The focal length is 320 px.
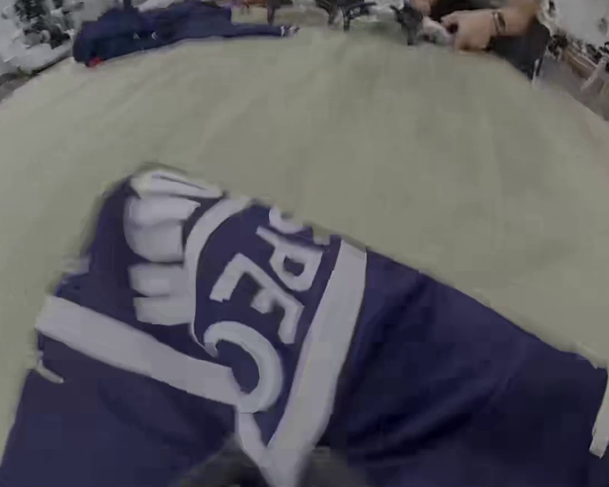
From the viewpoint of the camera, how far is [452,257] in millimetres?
213

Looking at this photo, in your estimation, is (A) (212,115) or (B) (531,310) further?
(A) (212,115)

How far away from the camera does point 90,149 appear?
0.340 meters

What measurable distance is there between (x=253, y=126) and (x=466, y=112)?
11.53 inches

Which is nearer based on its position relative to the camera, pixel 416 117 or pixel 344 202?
pixel 344 202

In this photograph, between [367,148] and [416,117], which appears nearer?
[367,148]

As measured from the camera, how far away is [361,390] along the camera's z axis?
132 mm

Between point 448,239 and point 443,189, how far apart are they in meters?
0.062

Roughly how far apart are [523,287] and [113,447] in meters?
0.274

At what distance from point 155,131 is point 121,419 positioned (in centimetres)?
33.4

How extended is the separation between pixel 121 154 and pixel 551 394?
1.415ft

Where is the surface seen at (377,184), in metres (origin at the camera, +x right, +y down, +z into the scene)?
(0.062, -0.051, 0.264)

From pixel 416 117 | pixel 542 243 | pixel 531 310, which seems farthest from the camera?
pixel 416 117

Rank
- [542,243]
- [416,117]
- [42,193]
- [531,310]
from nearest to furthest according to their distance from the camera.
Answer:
[531,310], [542,243], [42,193], [416,117]

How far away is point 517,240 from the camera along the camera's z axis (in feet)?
0.751

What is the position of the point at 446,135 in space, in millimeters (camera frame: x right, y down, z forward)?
(164, -131, 339)

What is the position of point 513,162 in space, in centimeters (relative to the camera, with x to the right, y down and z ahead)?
(24.1, -10.4, 31.6)

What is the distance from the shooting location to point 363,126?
0.338 m

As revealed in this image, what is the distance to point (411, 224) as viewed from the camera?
23.3 cm

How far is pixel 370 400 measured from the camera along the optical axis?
0.426 feet

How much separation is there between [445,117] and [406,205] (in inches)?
8.42

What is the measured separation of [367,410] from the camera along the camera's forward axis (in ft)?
0.418

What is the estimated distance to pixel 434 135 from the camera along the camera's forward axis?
0.336 meters
